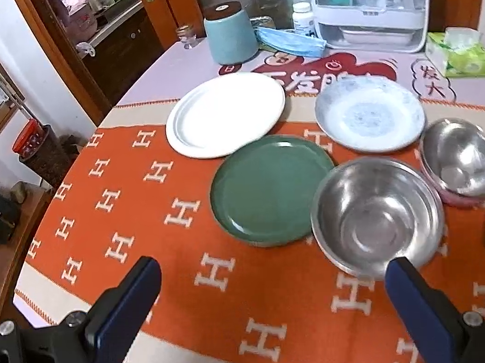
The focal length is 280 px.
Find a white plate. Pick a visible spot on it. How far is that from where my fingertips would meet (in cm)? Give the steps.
Where the fingertips would meet: at (275, 255), depth ≈ 12.9 cm
White plate: at (226, 115), depth ≈ 51.0 cm
Ahead = object depth - fingertip depth = 51.0 - 12.9 = 38.1 cm
Right of the fingertips ≈ -8.8 cm
Down from the fingertips ≈ -15.4 cm
Distance = √(ahead² + right² + down²) = √(38.1² + (-8.8)² + (-15.4)²) = 42.0 cm
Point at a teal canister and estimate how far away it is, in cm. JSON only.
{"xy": [229, 34], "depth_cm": 56.5}
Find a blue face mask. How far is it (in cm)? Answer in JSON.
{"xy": [291, 42], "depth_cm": 58.6}
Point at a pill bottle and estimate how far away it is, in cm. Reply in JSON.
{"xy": [302, 18], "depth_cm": 57.3}
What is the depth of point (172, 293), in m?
0.33
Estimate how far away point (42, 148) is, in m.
1.06
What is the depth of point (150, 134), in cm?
53.5
